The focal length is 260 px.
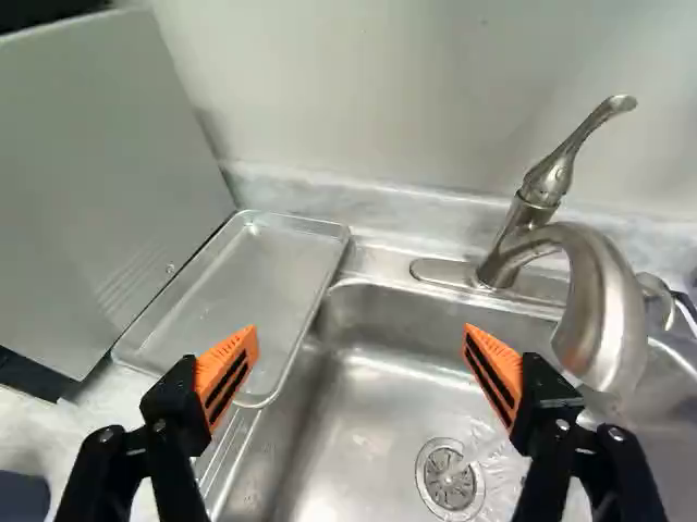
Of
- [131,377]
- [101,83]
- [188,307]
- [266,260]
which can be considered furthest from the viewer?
[266,260]

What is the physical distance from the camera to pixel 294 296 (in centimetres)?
37.9

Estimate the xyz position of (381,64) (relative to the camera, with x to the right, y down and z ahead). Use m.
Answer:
(0.030, -0.255, 0.313)

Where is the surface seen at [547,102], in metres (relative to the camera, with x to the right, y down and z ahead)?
(0.226, -0.200, 0.298)

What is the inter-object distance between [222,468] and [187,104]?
44.1 centimetres

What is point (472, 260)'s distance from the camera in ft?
1.362

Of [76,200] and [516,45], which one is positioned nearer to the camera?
[76,200]

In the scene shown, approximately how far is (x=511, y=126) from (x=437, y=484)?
53.3 centimetres

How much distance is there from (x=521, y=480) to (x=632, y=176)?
1.546 ft

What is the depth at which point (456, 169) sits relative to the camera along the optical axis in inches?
15.09

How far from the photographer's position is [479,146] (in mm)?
352

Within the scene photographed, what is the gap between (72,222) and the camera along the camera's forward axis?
0.792 feet

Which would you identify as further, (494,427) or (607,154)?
(494,427)

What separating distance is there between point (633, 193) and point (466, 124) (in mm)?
251

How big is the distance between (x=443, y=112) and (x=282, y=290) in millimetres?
332

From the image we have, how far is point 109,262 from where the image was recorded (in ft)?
0.929

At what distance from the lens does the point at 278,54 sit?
33.1 cm

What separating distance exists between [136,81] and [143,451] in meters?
0.366

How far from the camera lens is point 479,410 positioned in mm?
443

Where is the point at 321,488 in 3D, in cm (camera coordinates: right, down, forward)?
(-5.5, 33.9, 39.5)

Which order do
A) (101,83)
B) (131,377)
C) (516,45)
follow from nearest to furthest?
(101,83)
(516,45)
(131,377)

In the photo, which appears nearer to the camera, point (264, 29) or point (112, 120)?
point (112, 120)

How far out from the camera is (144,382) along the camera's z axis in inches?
12.05
